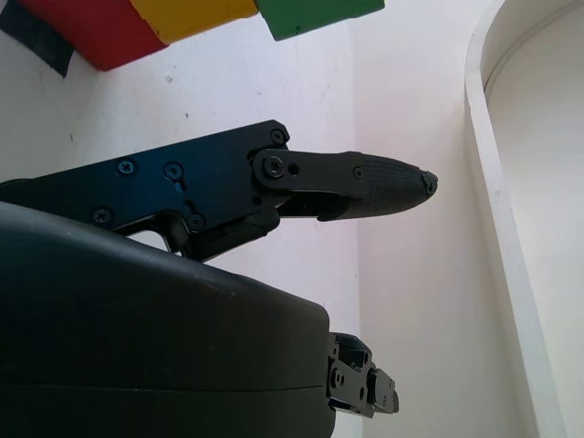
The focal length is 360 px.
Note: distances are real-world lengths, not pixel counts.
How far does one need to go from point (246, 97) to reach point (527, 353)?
0.476 m

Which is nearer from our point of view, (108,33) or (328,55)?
(108,33)

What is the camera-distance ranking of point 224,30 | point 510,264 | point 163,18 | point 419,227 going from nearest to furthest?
point 163,18 → point 224,30 → point 510,264 → point 419,227

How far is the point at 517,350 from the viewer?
1.614 ft

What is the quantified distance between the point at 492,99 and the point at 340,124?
1.504 ft

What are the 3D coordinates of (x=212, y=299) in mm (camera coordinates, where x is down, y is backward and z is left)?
(15, -66, 16)

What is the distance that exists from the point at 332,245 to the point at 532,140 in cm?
59.0

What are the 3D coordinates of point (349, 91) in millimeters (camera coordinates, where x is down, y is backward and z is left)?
(-290, -812, -114)

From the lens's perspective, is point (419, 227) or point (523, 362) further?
point (419, 227)

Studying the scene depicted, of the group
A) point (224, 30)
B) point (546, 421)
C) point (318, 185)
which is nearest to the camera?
point (318, 185)

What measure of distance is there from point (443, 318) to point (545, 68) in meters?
0.697

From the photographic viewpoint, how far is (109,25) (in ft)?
0.520

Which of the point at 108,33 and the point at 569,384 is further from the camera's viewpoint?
the point at 569,384

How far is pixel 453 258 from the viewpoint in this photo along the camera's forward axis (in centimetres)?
67.2

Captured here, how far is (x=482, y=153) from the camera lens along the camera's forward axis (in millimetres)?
628

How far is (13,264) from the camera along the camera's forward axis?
0.046 m

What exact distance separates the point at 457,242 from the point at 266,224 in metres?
0.670

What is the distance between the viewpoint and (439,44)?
89.8 centimetres

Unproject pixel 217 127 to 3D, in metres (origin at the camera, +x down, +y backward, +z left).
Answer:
(-0.074, -0.286, 0.066)

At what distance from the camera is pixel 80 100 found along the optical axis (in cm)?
17.4

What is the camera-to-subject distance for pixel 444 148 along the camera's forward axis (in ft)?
2.566

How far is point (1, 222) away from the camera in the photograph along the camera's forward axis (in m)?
0.047

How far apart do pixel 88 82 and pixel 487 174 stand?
0.602 meters
